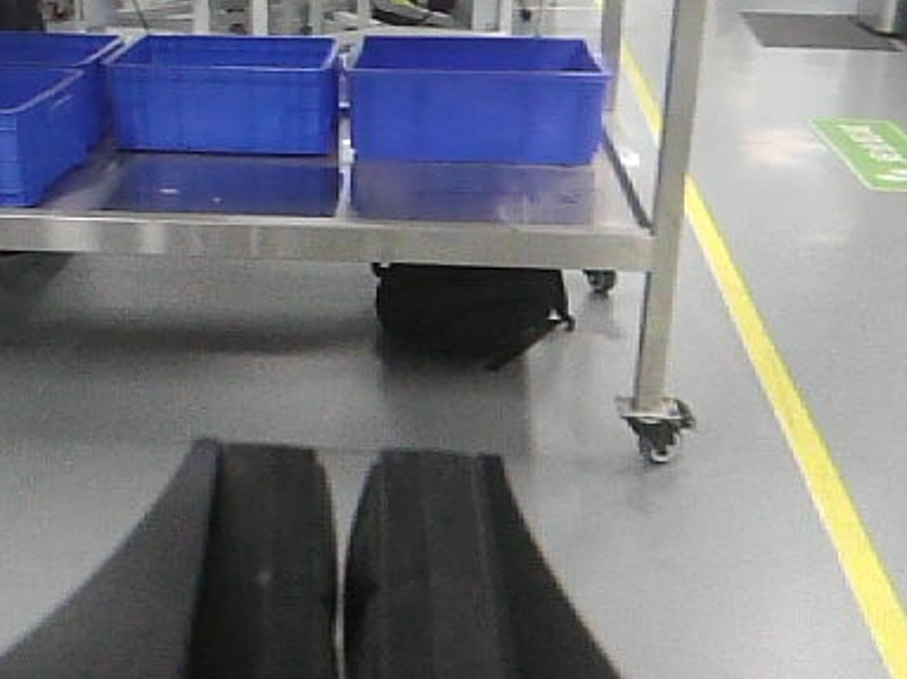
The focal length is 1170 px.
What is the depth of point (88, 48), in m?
2.263
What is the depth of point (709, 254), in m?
2.602
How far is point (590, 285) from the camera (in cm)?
242.9
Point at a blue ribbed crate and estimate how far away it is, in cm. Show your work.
Location: (188, 93)
Edge pixels: (110, 94), (337, 94)
Span in the image = 337 − 110 = 227 px
True span ≈ 40.2 cm
Distance = focal length × true span ÷ span in the image = 1170 × 40.2 ÷ 227 = 207.2 cm
